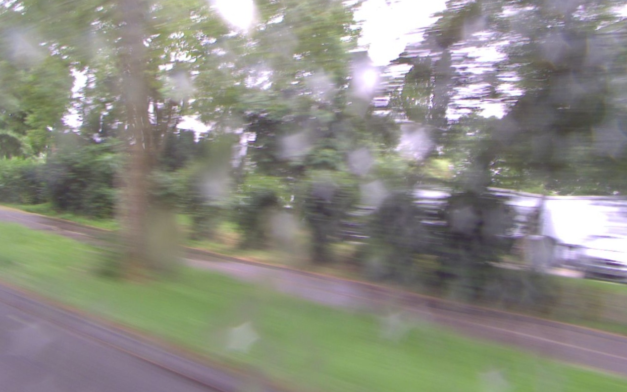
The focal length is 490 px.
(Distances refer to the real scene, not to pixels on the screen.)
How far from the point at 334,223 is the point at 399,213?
3114mm

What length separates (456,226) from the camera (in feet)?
38.6

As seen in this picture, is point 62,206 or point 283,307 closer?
point 283,307

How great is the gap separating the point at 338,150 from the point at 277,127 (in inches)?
178

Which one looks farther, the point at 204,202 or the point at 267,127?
the point at 267,127

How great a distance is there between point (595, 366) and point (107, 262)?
7.86 metres

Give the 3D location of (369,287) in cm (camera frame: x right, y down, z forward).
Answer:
(142, 224, 1225)

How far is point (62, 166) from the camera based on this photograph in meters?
25.1

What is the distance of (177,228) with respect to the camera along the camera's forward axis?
21.4m

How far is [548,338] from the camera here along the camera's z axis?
27.2ft

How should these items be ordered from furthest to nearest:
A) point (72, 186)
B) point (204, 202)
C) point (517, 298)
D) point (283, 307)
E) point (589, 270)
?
1. point (72, 186)
2. point (204, 202)
3. point (589, 270)
4. point (517, 298)
5. point (283, 307)

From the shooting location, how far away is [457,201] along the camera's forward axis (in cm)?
1149

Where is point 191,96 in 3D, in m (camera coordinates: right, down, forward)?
(-3.08, -2.40, 12.80)

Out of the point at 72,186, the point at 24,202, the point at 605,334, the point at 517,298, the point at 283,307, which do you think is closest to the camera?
the point at 283,307

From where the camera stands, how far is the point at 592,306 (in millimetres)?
10951

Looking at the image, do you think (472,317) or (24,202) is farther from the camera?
(24,202)

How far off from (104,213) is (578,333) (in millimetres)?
20729

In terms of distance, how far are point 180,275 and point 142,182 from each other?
1.72 metres

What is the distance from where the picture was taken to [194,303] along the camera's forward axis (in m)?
7.06

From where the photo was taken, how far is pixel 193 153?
28.8 meters

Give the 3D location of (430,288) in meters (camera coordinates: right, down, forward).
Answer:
(3.02, 2.30, 12.34)

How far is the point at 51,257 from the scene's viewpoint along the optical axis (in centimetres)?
986

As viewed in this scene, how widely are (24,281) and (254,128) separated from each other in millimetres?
21798
